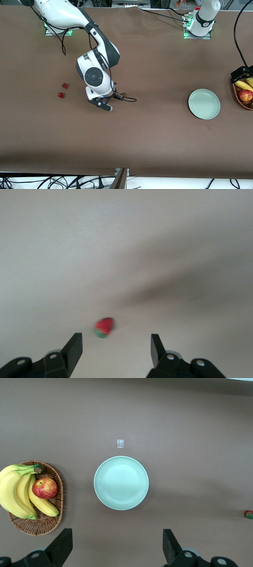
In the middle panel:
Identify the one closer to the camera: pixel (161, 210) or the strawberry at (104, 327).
pixel (161, 210)
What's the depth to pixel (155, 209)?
23.8cm
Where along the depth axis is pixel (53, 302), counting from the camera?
29.4cm
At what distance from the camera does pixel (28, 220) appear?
25.3cm
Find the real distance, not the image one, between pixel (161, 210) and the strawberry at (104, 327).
23.4cm
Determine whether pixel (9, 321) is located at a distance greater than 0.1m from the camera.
yes
